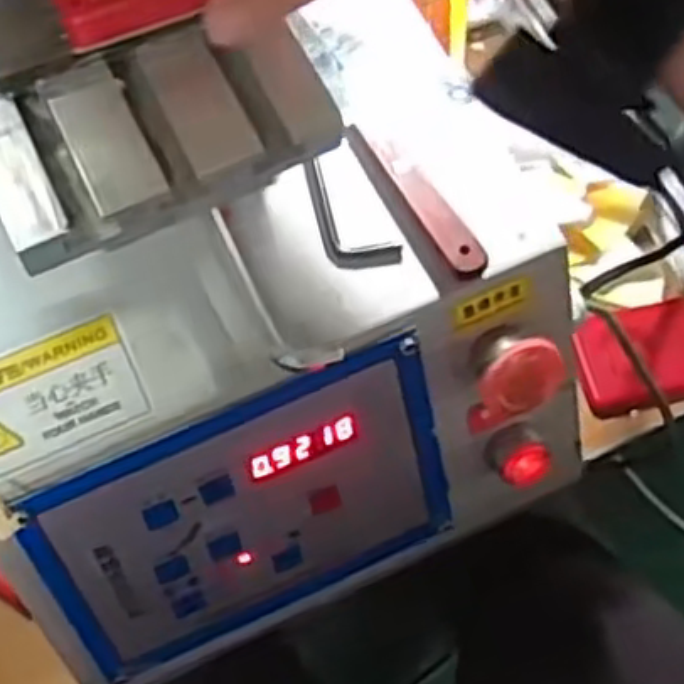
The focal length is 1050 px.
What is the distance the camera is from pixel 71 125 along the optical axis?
359 mm

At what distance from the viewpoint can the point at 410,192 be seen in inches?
17.93

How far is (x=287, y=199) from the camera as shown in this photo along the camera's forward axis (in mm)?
465

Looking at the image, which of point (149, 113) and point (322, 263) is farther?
point (322, 263)

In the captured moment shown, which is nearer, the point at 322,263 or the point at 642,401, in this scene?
the point at 322,263

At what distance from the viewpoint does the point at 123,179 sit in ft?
1.143

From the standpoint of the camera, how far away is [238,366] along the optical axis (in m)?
0.436

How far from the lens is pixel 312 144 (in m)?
0.362

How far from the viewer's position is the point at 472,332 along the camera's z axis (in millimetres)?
467

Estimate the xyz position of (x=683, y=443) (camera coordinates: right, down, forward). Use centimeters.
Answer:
(40.5, 12.1, 127.2)

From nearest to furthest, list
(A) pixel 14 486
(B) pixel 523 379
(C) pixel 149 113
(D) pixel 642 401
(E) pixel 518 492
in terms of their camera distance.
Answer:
1. (C) pixel 149 113
2. (A) pixel 14 486
3. (B) pixel 523 379
4. (E) pixel 518 492
5. (D) pixel 642 401

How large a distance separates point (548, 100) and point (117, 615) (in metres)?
0.293

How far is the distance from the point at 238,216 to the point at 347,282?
0.059 metres

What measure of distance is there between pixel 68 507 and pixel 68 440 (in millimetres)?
30

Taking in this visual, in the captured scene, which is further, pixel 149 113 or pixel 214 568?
pixel 214 568

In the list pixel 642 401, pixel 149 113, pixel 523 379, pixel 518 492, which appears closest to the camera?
pixel 149 113

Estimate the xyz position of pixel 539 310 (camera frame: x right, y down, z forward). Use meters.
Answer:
(0.088, -0.014, 0.472)

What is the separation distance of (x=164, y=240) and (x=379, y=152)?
0.104 m

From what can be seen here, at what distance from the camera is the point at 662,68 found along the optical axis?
331mm

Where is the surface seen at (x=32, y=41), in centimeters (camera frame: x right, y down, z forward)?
(-10.7, -10.4, 35.8)

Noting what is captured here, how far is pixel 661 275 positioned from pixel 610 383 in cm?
8.4

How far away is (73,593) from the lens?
45.9 centimetres

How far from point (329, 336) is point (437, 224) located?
0.217ft
